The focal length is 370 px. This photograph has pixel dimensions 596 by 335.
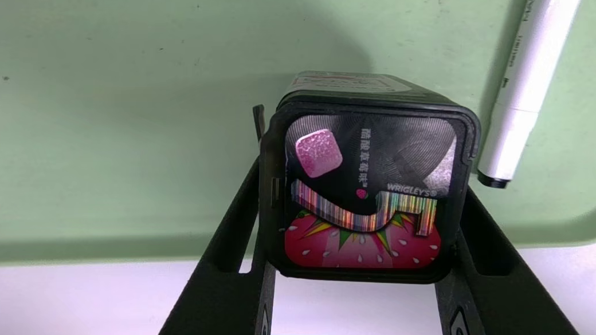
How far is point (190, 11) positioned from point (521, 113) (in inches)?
5.59

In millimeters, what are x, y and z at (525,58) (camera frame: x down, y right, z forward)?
(-43, 91, 143)

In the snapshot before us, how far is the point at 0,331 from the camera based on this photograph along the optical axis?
219mm

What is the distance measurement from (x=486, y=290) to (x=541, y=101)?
10.6 centimetres

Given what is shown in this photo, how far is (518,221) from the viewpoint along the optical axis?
18.4cm

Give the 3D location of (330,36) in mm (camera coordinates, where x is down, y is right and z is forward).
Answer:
(-54, 14, 155)

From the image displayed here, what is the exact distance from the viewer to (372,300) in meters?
0.205

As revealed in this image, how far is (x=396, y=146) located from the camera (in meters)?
0.087

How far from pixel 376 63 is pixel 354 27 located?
1.8cm

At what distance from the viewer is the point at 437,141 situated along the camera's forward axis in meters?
0.086

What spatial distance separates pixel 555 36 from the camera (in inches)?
5.47

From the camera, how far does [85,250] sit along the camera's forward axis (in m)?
0.192

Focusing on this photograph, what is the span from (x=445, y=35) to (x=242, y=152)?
0.102 meters

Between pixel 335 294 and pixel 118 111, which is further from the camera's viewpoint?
pixel 335 294

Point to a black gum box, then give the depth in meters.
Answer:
[367,189], 0.090 meters

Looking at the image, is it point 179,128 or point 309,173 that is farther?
point 179,128

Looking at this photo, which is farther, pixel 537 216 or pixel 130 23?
pixel 537 216

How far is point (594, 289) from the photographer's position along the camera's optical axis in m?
0.199
